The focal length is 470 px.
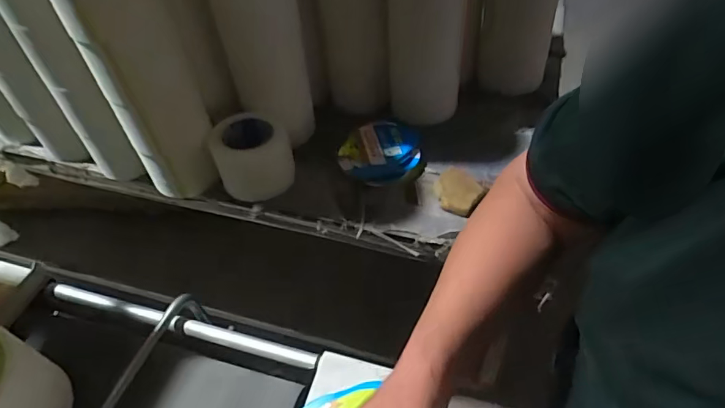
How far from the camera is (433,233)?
28.85 inches

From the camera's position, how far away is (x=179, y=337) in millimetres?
526

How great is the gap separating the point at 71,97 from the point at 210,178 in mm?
239

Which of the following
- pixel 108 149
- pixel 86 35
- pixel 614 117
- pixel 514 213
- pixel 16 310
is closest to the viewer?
pixel 614 117

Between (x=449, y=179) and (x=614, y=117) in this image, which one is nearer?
(x=614, y=117)

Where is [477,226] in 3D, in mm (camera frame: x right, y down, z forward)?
(96, 19, 391)

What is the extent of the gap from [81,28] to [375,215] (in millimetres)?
478

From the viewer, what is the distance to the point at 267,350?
1.677 ft

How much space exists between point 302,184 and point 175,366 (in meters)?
0.391

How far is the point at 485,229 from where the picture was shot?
38.6cm

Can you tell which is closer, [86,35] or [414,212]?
[86,35]

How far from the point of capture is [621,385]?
26.3 centimetres

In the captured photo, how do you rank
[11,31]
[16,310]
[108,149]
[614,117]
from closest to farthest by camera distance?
[614,117], [16,310], [11,31], [108,149]

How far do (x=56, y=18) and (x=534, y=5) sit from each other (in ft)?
2.548

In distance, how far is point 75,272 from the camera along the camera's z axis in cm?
137.5

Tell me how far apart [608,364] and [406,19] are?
0.779m

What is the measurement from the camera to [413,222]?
753 millimetres

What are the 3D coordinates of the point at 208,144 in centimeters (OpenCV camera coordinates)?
(-25.0, -9.6, 75.8)

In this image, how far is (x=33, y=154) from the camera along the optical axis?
92.9 cm

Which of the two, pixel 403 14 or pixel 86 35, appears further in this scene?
pixel 403 14

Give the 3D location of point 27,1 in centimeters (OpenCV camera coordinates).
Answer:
(-43.5, -26.2, 60.5)

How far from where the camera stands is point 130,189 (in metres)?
0.885

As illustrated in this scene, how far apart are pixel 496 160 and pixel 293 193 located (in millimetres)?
369
